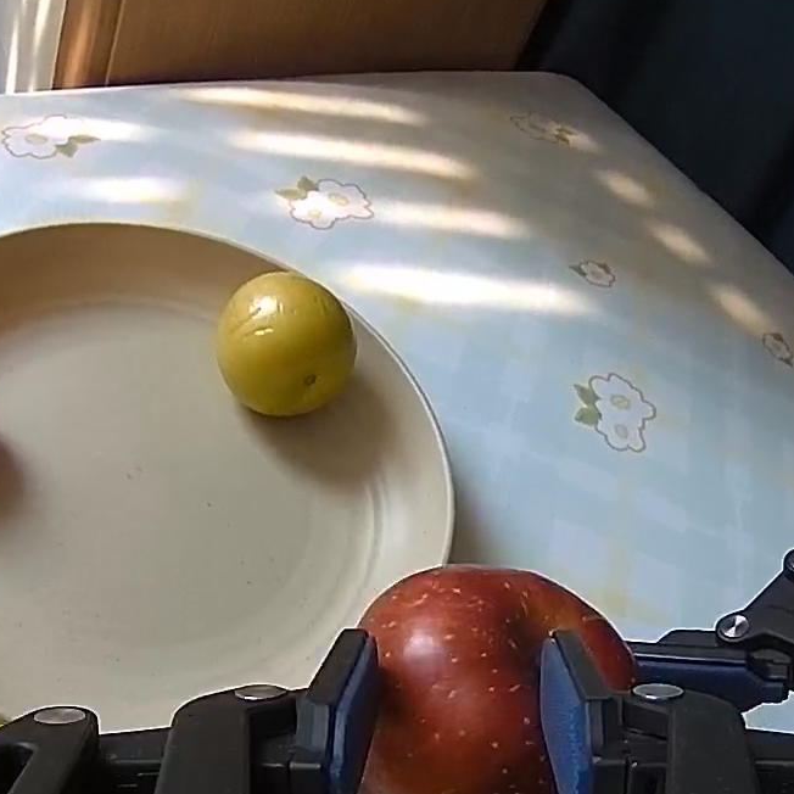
(1) To place a cup beside the red apple on the side away from the yellow-green fruit at 285,342, should it go left or right of the red apple in the image?
[a] left
[b] right
Solution: [b] right
(2) Would it be wrong to deny that the red apple is to the right of the yellow-green fruit at 285,342, from the camera's perspective?
[a] no
[b] yes
Solution: [b] yes
(3) If you crop this photo from the bottom edge upward, is the yellow-green fruit at 285,342 the last of the two to be cut away, compared with the red apple?
[a] yes
[b] no
Solution: [a] yes
(4) Which image half, right or left, should the arm drop a lid in so it shares a side with the part of the cream plate at 143,546?
[a] left
[b] right
Solution: [a] left
